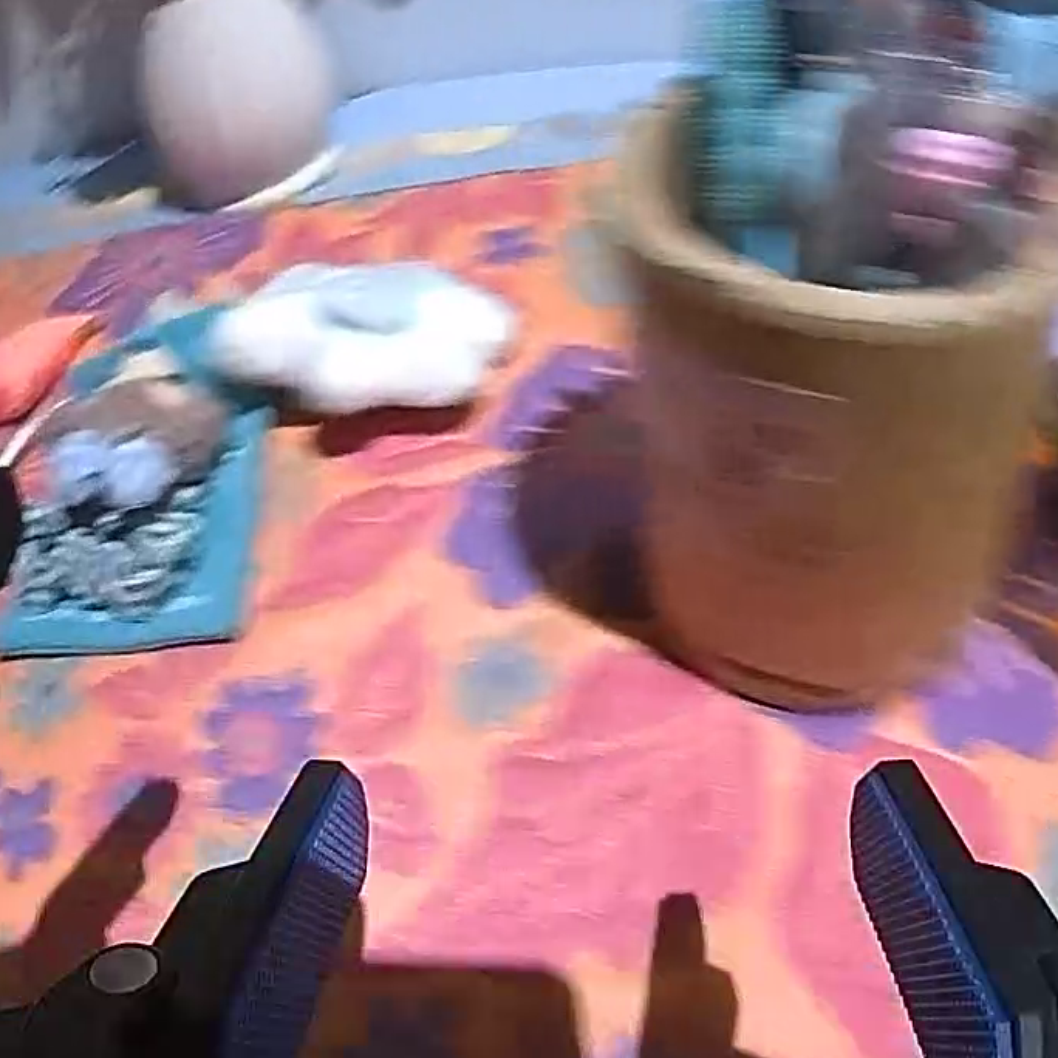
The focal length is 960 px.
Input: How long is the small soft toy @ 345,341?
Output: 9.9 cm
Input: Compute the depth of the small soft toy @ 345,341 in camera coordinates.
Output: 28.0 cm
